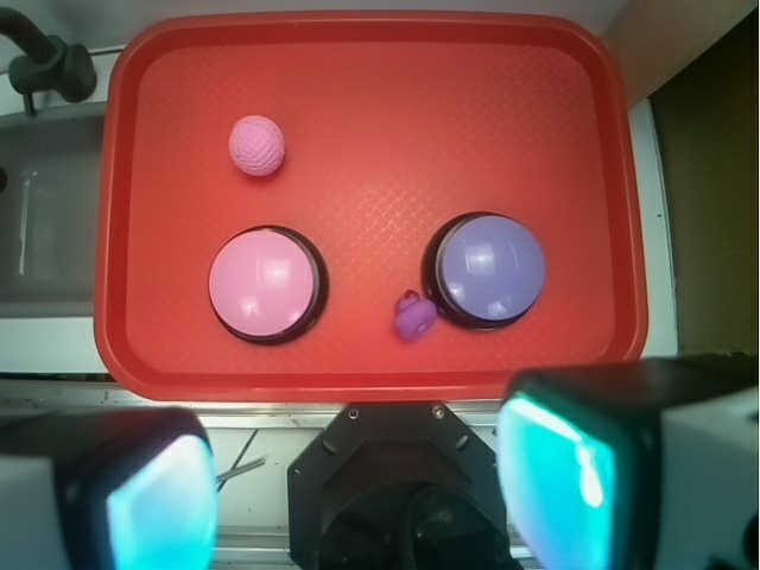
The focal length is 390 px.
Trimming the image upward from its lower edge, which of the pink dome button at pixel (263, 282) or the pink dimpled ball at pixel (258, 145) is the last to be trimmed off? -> The pink dimpled ball.
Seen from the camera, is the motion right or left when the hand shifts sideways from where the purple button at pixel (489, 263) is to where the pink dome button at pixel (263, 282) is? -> Left.
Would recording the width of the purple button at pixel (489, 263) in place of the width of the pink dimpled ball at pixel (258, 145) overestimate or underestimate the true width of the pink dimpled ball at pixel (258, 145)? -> Overestimate.
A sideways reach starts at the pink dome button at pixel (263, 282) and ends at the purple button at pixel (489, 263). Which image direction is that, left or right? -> Right.
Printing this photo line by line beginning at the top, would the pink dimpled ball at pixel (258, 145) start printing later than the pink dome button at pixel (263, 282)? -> No.
